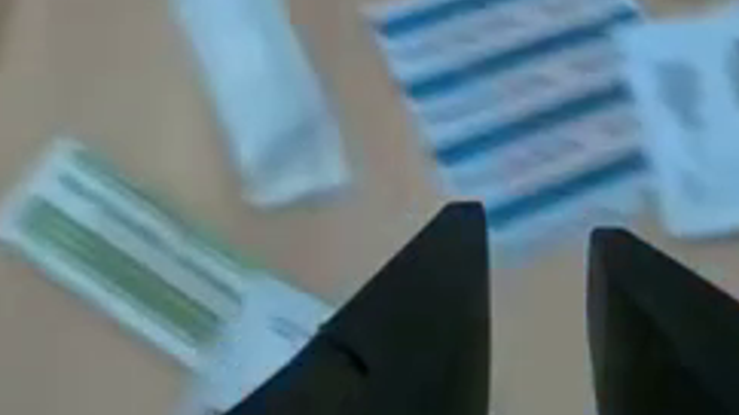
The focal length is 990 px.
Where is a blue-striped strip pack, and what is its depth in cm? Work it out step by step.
Position in the image: (502, 53)
Endpoints: (426, 137), (620, 72)
Size in pixels = √((620 − 426)² + (137 − 72)²) = 205 px
Physical size ≈ 4.7 cm
Distance = focal length × physical size / size in pixels = 990 × 4.7 / 205 = 22.7 cm
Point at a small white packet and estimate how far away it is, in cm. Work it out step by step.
Position in the image: (230, 7)
Endpoints: (213, 95), (307, 59)
Size in pixels = √((307 − 213)² + (95 − 59)²) = 101 px
Physical size ≈ 2.1 cm
Distance = focal length × physical size / size in pixels = 990 × 2.1 / 101 = 20.6 cm
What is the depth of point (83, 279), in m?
0.189
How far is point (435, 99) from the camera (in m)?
0.214
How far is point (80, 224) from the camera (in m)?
0.194
